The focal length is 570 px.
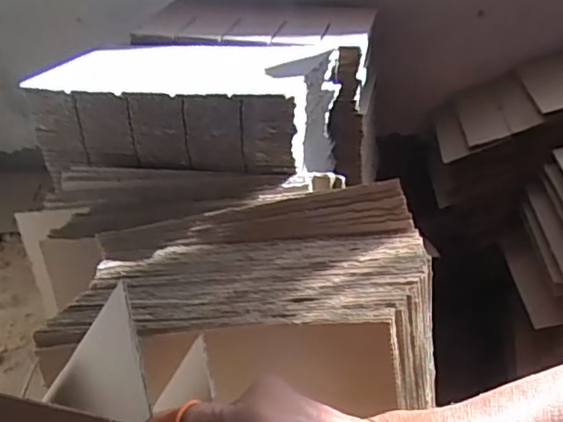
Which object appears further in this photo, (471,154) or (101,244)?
(471,154)

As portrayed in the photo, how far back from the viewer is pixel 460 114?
89.8cm

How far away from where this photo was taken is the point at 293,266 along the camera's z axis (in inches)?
18.54

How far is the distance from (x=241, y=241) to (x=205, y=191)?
0.275 ft

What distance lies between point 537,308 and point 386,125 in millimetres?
373

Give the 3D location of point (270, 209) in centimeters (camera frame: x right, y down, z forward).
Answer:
(-1.0, 0.2, 51.5)

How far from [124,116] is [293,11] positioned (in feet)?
1.15

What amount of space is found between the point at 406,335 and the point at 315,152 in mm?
317

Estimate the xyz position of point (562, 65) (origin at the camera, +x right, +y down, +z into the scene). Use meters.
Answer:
(0.393, -0.194, 0.842)

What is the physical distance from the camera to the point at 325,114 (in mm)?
666

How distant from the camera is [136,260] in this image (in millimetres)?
501

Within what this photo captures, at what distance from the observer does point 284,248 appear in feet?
1.62

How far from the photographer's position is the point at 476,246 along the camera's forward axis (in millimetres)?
821

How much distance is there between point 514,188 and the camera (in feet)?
2.51

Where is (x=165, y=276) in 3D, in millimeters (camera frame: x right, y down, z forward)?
(-98, 58, 482)

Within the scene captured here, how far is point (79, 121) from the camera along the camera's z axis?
0.59 meters

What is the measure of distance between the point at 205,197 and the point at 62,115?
0.544 feet

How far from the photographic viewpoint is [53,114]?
1.959 feet

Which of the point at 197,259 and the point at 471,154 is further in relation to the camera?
the point at 471,154

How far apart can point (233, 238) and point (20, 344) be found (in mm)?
341
